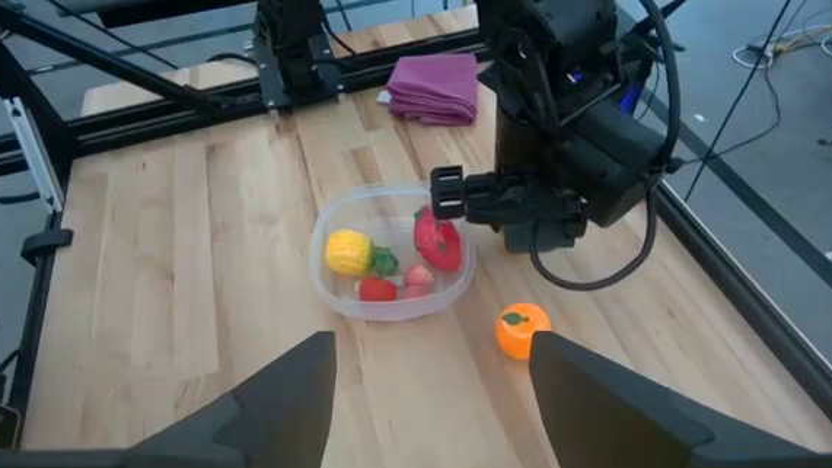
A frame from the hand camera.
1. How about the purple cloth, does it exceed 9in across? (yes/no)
No
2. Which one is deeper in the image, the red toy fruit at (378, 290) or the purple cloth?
The purple cloth
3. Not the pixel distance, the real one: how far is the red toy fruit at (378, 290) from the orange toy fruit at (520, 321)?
About 5.9in
